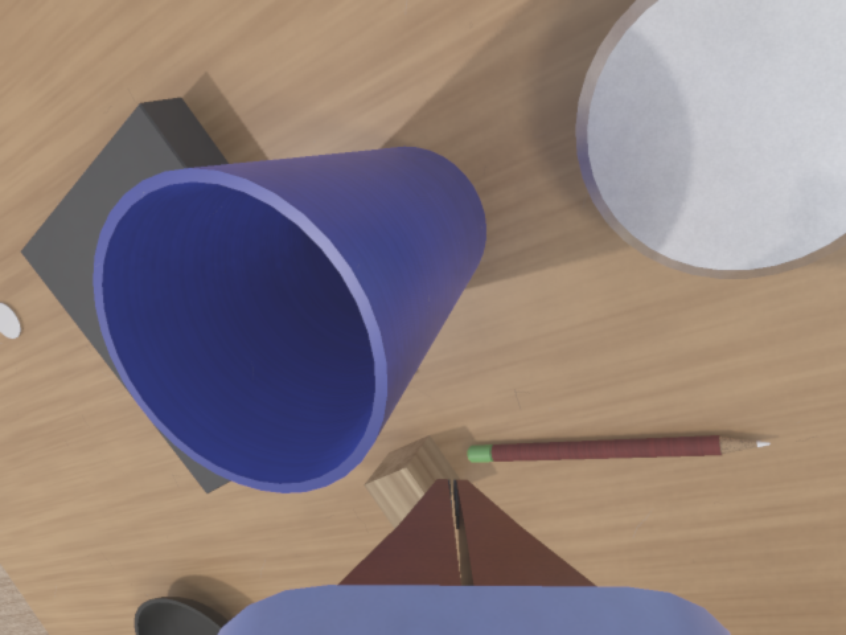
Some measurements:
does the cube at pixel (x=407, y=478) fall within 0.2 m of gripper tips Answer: Yep
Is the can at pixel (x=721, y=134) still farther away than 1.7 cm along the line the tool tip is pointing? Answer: Yep
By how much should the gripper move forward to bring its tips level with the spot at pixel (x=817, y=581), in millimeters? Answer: 53 mm
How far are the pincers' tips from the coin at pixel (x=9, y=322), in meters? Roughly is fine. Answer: 0.33 m
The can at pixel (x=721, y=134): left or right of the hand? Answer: Right
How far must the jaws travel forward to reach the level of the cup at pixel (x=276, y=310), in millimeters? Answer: 71 mm
